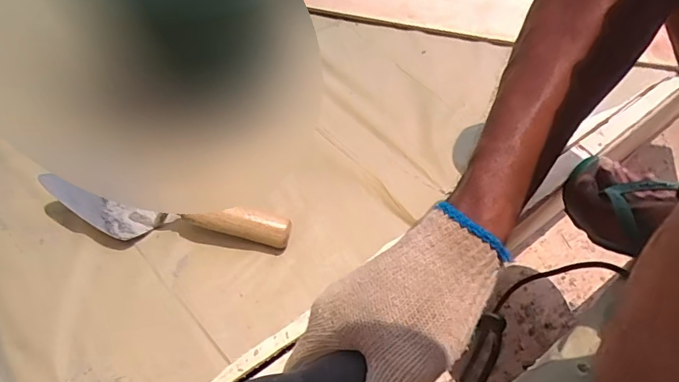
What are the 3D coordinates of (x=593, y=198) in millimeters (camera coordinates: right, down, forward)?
(321, 9, 600)

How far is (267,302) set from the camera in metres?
0.493

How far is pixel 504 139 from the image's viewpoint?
11.19 inches

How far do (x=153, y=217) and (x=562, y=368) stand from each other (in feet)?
1.494

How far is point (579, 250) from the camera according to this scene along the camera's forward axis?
0.809 metres

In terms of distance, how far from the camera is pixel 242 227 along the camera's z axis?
50.3cm

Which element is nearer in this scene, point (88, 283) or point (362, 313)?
point (362, 313)

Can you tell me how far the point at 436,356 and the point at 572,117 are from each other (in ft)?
0.565

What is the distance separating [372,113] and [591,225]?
0.316 meters

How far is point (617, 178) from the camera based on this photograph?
616 millimetres

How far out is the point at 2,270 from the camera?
0.478m

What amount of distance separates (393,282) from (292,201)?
0.318m

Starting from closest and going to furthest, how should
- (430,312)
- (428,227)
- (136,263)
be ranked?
(430,312) → (428,227) → (136,263)

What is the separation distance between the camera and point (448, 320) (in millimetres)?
252

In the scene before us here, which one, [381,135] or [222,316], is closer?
[222,316]

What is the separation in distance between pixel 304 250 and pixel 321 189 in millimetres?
88

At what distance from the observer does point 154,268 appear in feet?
1.655

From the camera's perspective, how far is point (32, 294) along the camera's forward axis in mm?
465

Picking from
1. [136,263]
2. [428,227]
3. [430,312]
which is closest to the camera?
[430,312]

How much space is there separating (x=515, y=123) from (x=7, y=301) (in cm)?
48.5

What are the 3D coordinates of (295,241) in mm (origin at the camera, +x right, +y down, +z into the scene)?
(-49, 57, 536)

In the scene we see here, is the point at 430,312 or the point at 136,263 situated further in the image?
the point at 136,263

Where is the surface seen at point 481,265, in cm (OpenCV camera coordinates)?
(7.8, 4.1, 26.2)
